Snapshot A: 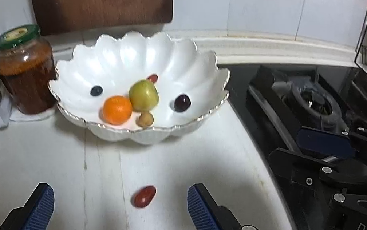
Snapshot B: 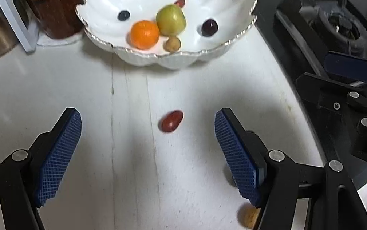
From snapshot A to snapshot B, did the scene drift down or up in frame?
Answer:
Up.
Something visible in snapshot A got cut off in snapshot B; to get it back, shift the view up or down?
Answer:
Up.
